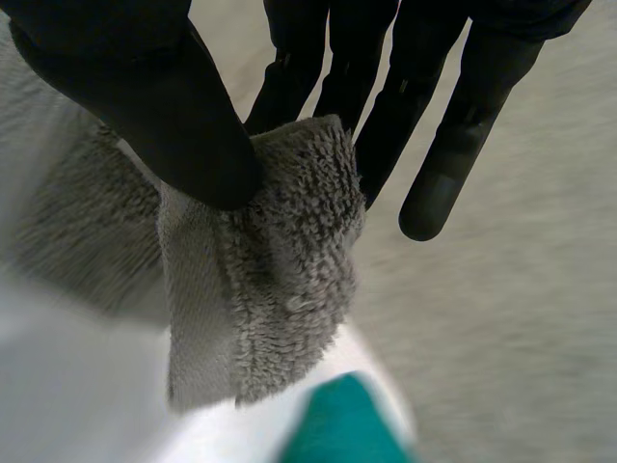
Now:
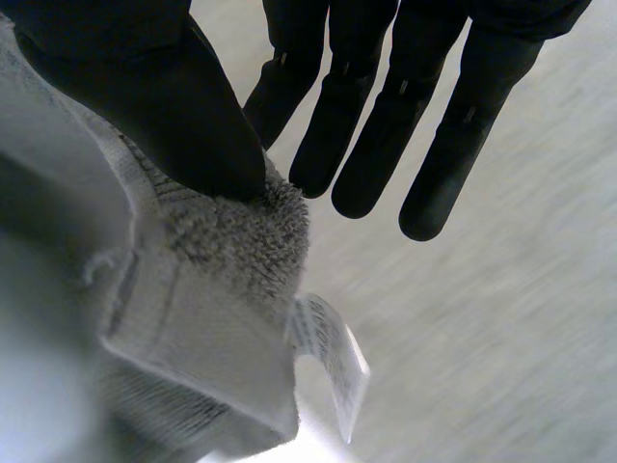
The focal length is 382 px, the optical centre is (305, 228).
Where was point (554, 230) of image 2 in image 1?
[608, 170]
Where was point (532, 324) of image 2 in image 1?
[558, 256]
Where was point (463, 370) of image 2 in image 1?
[480, 286]
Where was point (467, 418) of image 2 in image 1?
[474, 326]
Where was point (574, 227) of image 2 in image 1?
out of view
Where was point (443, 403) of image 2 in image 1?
[456, 311]
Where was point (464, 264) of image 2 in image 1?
[506, 190]
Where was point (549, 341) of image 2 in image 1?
[569, 274]
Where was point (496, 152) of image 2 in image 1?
[570, 81]
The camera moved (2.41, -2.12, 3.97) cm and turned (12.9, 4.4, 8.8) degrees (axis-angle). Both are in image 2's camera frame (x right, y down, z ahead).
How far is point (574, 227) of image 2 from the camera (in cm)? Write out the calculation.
In image 1: out of view, so can't triangulate
Estimated depth ≈ 51.8 cm
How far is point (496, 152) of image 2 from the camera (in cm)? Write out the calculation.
In image 1: (570, 81)
Lens distortion: small
Without the rotation = (570, 81) rotated by (-12.9, -4.4, -8.8) degrees = (497, 146)
Shift in y = 146 - 152 = -6 px, too small to triangulate
Estimated depth ≈ 54.2 cm
